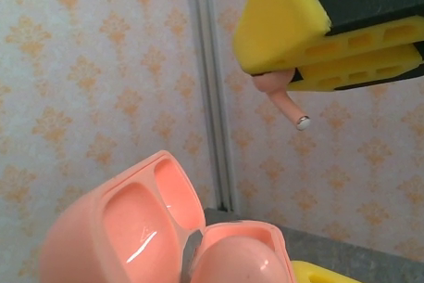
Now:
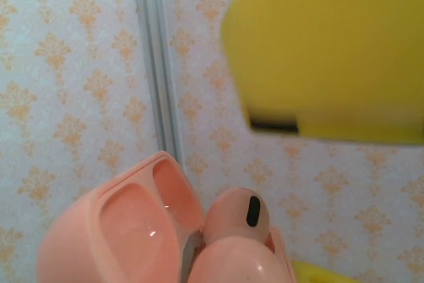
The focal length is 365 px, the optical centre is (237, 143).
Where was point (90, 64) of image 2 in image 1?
[146, 40]
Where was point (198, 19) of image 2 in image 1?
out of view
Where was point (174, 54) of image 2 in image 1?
[221, 31]
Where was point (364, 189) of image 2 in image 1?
[407, 160]
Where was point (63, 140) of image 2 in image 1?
[123, 111]
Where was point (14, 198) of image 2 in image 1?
[82, 161]
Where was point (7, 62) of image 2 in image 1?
[77, 38]
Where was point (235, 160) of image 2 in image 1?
[279, 133]
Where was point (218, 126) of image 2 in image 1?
[263, 100]
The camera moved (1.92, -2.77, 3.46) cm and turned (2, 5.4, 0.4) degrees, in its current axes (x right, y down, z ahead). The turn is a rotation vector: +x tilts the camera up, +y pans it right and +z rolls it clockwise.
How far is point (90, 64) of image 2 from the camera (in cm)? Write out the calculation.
Match in image 1: (146, 40)
Lens distortion: small
Without the rotation = (146, 40) rotated by (-2, -5.4, -0.4) degrees = (109, 52)
Shift in x = 109 - 90 = 19 px
Pixels from centre = 109 - 237 = -128 px
Depth = (focal length * move right - pixels from centre * move ahead) / shift = (365 * 1.92 - (-128) * 3.46) / 19 = (700.8 - (-442.88)) / 19 = 1143.68 / 19 = 60.2 cm
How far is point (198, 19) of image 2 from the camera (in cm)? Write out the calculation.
Match in image 1: out of view, so can't triangulate
Depth ≈ 65.9 cm
